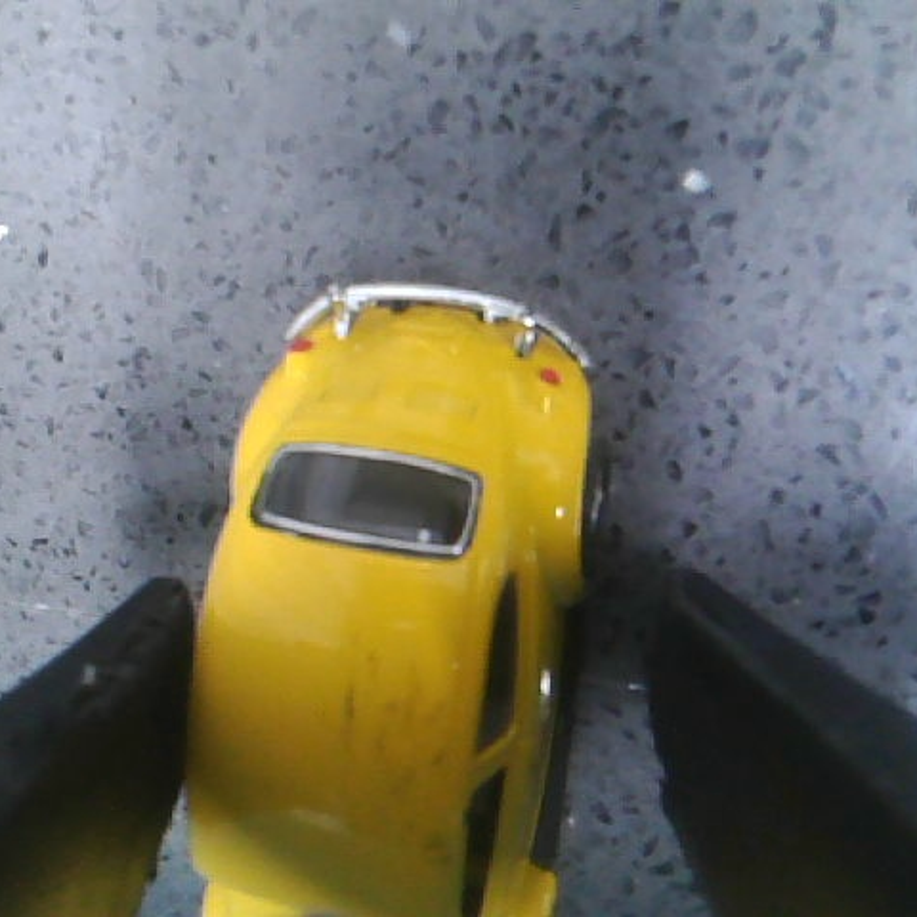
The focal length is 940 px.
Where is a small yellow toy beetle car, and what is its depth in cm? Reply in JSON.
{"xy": [398, 572], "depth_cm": 10.0}
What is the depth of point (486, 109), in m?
0.126
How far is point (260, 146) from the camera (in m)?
0.137
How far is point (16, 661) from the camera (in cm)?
16.7
